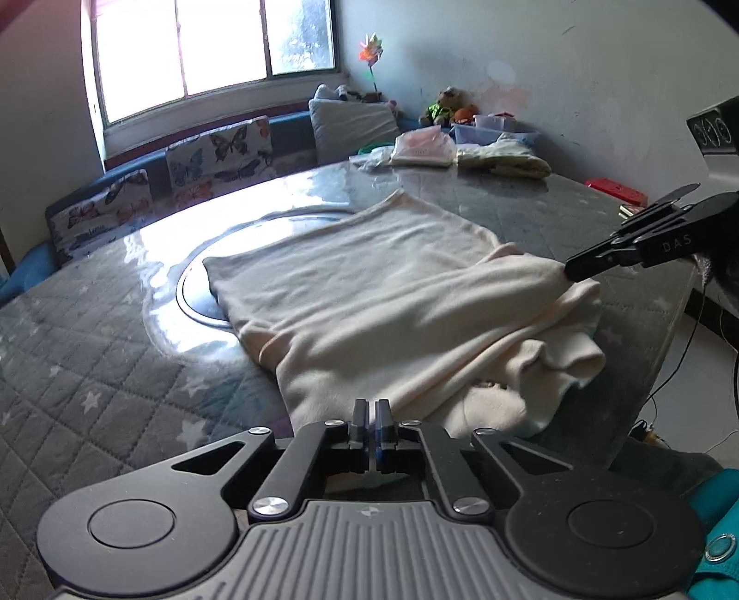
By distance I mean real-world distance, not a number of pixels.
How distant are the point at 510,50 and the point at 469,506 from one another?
2.160 metres

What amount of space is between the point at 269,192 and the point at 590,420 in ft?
1.993

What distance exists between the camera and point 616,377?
206 mm

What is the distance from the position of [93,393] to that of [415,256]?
0.338m

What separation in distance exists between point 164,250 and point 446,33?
2224 mm

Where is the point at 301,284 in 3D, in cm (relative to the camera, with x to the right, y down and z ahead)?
(-6.8, -3.9, 32.5)

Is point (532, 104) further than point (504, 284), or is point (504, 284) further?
point (532, 104)

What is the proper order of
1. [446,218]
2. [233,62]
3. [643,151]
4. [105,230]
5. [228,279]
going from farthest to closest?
[233,62], [105,230], [643,151], [446,218], [228,279]

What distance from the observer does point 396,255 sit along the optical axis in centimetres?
35.2

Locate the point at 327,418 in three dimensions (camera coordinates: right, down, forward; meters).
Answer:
(-0.024, 0.050, 0.178)

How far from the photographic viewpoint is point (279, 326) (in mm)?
271

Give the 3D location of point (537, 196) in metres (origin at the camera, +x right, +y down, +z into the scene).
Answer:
(0.279, -0.214, 0.500)

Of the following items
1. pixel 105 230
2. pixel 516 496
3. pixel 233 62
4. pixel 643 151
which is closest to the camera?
pixel 516 496

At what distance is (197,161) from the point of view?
4.984 feet

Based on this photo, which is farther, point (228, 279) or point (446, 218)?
point (446, 218)

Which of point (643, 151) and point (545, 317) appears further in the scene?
point (643, 151)

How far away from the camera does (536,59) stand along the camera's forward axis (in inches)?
49.65

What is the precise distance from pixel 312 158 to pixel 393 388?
207.6cm

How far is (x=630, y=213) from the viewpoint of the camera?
43.5 cm

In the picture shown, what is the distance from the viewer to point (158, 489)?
0.192 feet

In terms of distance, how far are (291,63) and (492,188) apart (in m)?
2.760

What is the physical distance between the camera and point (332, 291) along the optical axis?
31.0cm

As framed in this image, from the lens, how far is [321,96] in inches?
74.28
